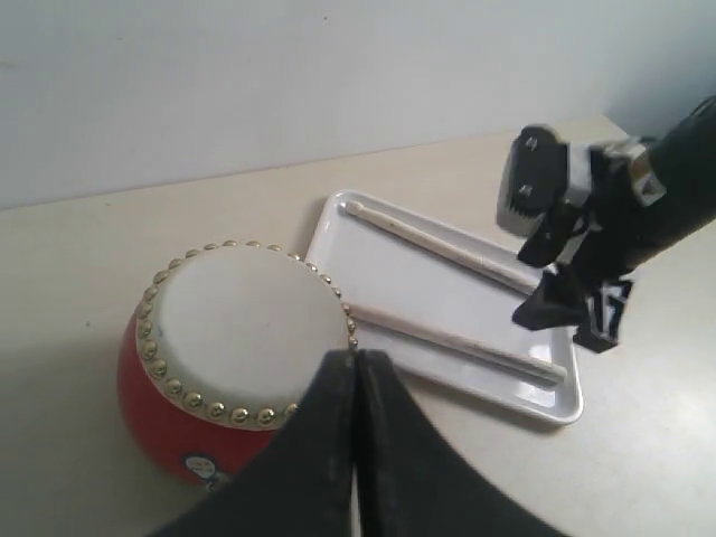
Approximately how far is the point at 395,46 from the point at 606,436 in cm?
40.8

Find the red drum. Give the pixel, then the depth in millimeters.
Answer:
[224, 324], 304 millimeters

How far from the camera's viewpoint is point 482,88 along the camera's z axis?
2.267 feet

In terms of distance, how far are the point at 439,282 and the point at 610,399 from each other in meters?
0.185

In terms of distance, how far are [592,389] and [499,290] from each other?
0.123m

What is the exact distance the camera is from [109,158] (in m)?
0.463

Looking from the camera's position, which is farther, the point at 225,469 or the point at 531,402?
the point at 531,402

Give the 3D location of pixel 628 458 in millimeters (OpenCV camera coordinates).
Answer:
(227, 179, 465)

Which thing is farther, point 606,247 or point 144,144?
point 144,144

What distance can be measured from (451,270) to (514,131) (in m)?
0.351

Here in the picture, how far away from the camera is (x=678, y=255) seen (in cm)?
72.1

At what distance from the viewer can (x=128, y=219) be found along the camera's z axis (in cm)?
47.6

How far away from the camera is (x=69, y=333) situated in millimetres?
388

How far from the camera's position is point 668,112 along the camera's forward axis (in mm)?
1129

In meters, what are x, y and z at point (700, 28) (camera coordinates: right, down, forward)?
(0.568, -0.355, 0.917)

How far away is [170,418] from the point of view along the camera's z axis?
0.283 meters

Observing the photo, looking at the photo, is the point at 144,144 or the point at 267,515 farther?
the point at 144,144

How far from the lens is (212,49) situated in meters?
0.441
